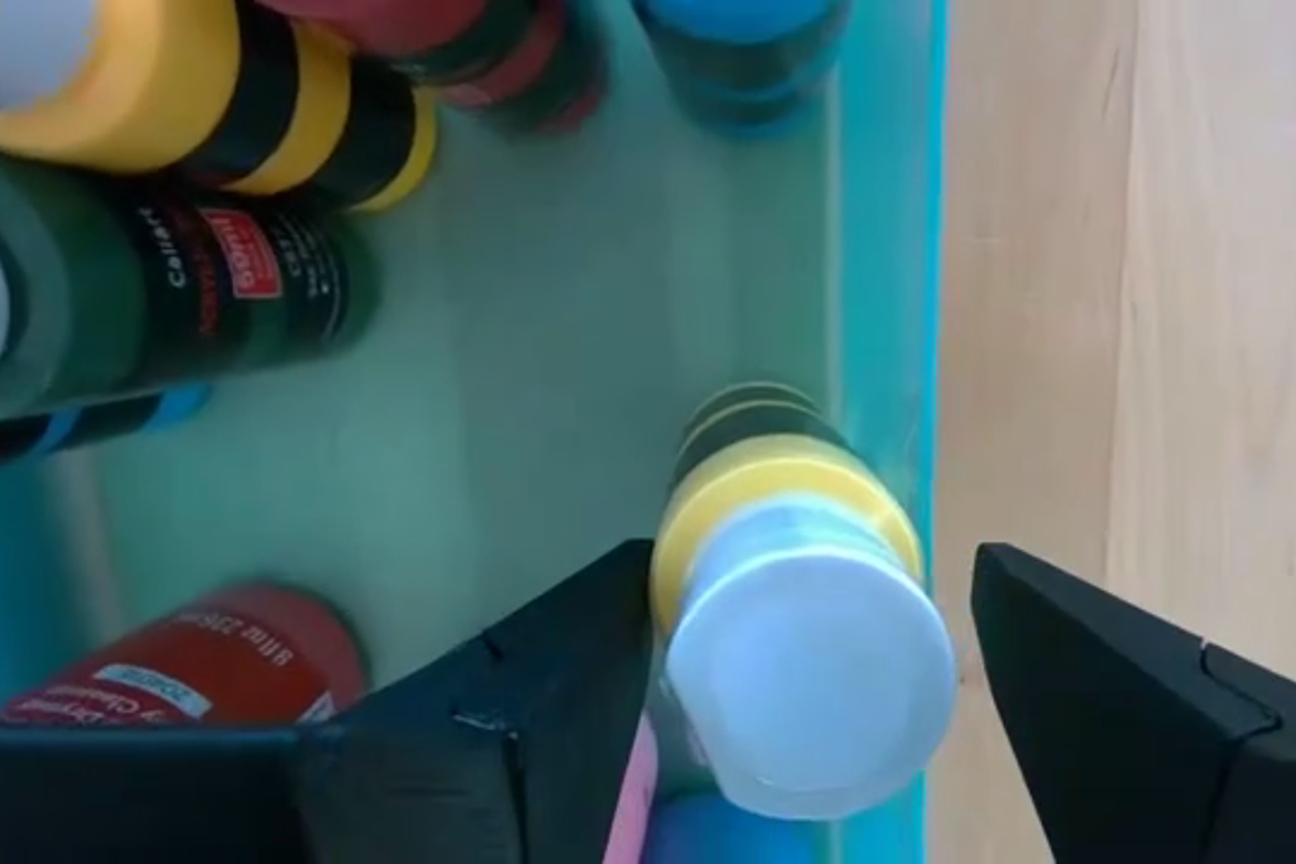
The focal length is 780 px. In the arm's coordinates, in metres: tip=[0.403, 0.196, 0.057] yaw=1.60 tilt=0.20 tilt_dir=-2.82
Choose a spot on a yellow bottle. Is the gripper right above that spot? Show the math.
Yellow bottle: pixel (793, 610)
Where the gripper would land: (813, 575)
Offset right in the image ~ -0.003 m
Offset up in the image ~ 0.009 m (measured parallel to the ground, though from here the point appears below the landing spot)
Image right, in the arm's axes = (cos(yaw), sin(yaw)) = (cos(1.60), sin(1.60)) = (-0.029, 1.000)
Image up, in the arm's axes = (-sin(yaw), cos(yaw)) = (-1.000, -0.029)
Move = offset right * image right + offset up * image up = -0.003 * (-0.029, 1.000) + 0.009 * (-1.000, -0.029) = (-0.009, -0.003) m
Goal = tip + move = (0.403, 0.196) + (-0.009, -0.003) = (0.394, 0.193) m
Length of the move = sqrt((-0.009)**2 + (-0.003)**2) = 0.009 m
Lined up (within 0.02 m)? 0.009 < 0.02, so yes
